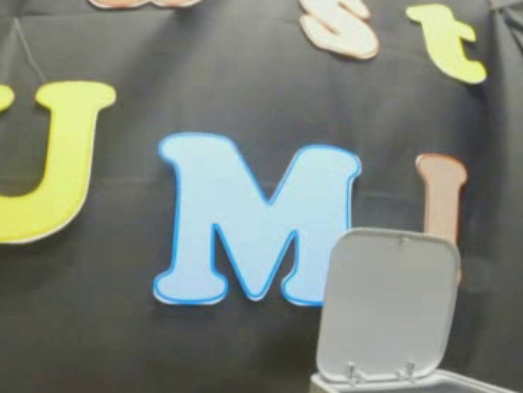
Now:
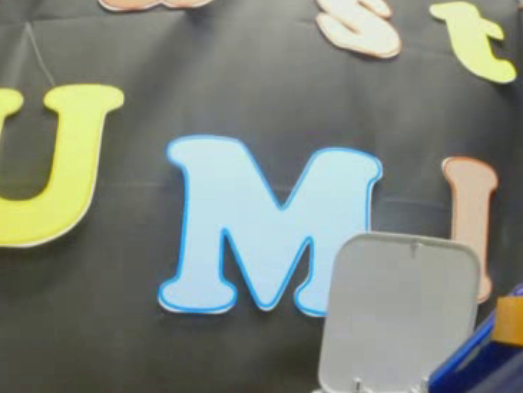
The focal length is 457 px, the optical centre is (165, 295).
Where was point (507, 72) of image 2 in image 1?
[478, 73]
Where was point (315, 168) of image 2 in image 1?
[300, 164]
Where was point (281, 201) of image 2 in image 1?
[268, 196]
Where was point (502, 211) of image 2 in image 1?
[470, 205]
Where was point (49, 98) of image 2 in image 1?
[41, 94]
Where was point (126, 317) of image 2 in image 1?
[121, 310]
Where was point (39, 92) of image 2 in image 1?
[30, 88]
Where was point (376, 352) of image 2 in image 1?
[367, 338]
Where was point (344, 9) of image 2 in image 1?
[326, 10]
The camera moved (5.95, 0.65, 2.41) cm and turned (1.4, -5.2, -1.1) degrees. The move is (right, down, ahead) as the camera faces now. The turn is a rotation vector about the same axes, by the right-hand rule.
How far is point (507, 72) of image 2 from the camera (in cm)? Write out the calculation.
In image 1: (478, 73)
Lens distortion: too large to triangulate
Depth ≈ 79.2 cm
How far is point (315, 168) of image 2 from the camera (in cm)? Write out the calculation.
In image 1: (300, 164)
Lens distortion: too large to triangulate
Depth ≈ 75.7 cm
